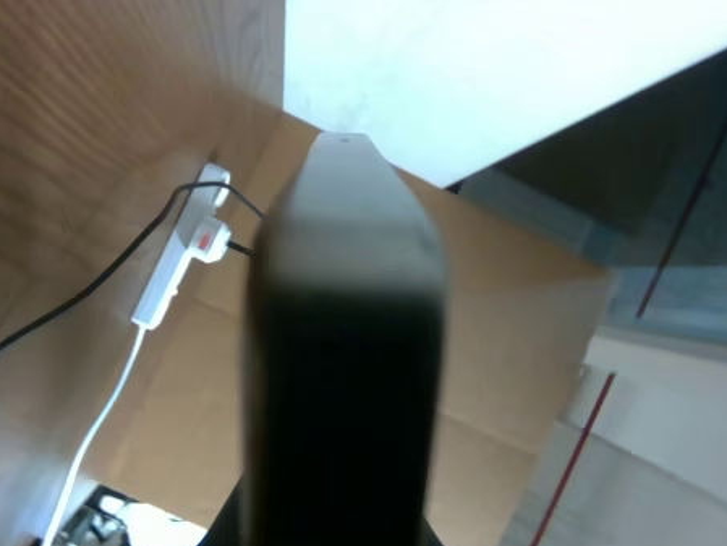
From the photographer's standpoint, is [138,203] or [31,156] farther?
[138,203]

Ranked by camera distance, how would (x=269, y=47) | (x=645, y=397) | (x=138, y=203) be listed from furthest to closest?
(x=645, y=397)
(x=269, y=47)
(x=138, y=203)

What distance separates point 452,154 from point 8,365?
720 mm

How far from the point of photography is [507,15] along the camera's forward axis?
47.7 centimetres

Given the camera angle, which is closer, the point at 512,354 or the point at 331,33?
the point at 331,33

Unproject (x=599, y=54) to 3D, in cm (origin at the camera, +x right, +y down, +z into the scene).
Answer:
(20.7, -19.3, 47.9)

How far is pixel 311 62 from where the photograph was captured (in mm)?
763

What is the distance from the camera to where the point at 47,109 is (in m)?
0.233

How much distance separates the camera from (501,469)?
1083 millimetres

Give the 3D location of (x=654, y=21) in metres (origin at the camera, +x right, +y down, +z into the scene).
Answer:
(0.220, -0.190, 0.415)

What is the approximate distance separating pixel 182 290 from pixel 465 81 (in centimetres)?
58.8

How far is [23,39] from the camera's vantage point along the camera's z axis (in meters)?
0.195

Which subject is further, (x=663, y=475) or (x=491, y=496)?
(x=663, y=475)

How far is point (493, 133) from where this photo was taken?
29.23 inches

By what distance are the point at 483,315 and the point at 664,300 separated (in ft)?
7.790

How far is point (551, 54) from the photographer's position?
51.0cm

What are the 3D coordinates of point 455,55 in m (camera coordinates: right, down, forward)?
(0.100, -0.236, 0.583)

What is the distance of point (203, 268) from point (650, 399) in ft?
8.742

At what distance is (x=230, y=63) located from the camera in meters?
0.503

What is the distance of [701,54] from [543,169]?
0.719 m

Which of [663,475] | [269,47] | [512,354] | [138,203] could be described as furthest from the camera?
[663,475]

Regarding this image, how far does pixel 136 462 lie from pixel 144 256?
2.174 feet

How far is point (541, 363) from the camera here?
108.7 cm
